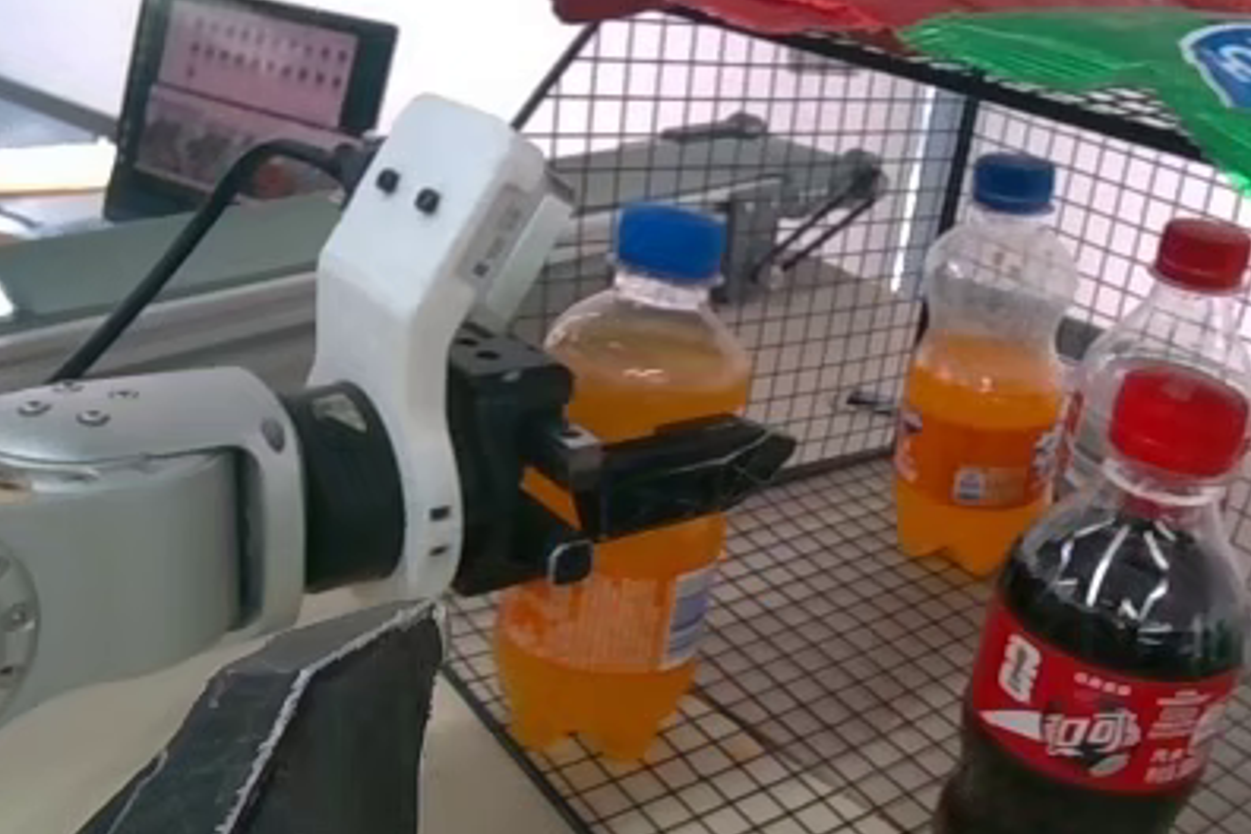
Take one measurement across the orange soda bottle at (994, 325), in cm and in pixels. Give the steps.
Physical size ≈ 15.1 cm
Endpoints: (958, 564), (1021, 155)
Size in the image = sqrt((1021 - 958)^2 + (564 - 155)^2) = 414 px
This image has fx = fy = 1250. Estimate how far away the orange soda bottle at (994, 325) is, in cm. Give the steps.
Distance from the camera = focal length * physical size / size in the image = 1250 * 15.1 / 414 = 45.6 cm
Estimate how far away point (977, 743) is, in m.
0.309
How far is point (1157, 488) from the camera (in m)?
0.282
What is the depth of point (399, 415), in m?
0.268
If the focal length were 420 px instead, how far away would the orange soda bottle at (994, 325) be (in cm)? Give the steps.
Distance from the camera = focal length * physical size / size in the image = 420 * 15.1 / 414 = 15.3 cm
